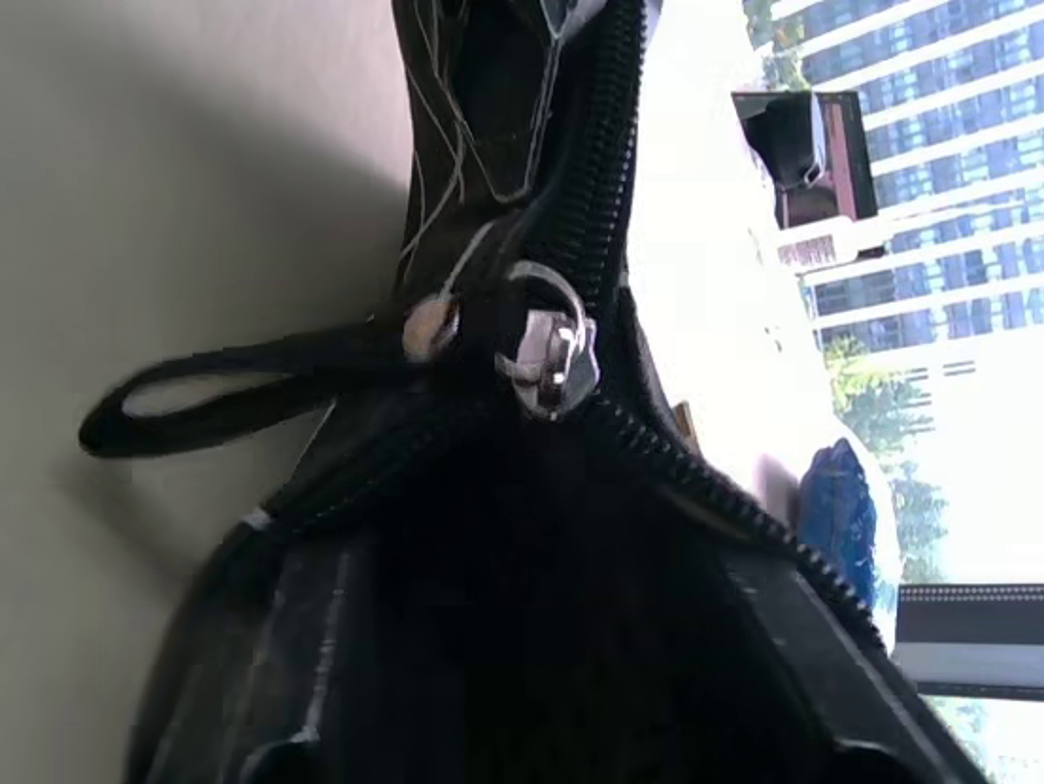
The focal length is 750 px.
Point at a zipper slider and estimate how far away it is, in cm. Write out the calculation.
Pixel: (554, 367)
Edges: (540, 419), (560, 275)
Size in the image = sqrt((560 - 540)**2 + (419 - 275)**2) = 145 px
True size ~ 1.5 cm
Depth = focal length * true size / size in the image = 750 * 1.5 / 145 = 7.8 cm
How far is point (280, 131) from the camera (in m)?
0.17
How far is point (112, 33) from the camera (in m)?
0.14
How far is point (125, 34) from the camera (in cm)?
14.2
